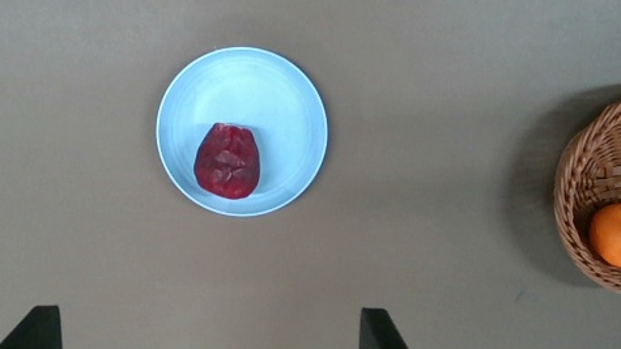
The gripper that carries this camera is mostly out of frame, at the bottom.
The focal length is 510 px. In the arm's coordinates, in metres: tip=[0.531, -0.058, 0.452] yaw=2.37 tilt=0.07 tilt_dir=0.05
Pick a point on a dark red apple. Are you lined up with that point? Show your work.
Dark red apple: pixel (228, 166)
Where the gripper would land: (249, 154)
Error right in the image ≈ -0.023 m
Error up in the image ≈ -0.012 m
Image right, in the arm's axes = (cos(yaw), sin(yaw)) = (cos(2.37), sin(2.37)) = (-0.717, 0.697)
Image up, in the arm's axes = (-sin(yaw), cos(yaw)) = (-0.697, -0.717)
Move = error right × image right + error up × image up = -0.023 × (-0.717, 0.697) + (-0.012) × (-0.697, -0.717) = (0.025, -0.007) m
Target = tip + move = (0.531, -0.058) + (0.025, -0.007) = (0.556, -0.065) m
Distance to move = √(0.025² + (-0.007)²) = 0.026 m
Lined up (within 0.02 m)? 0.026 ≥ 0.02, so no
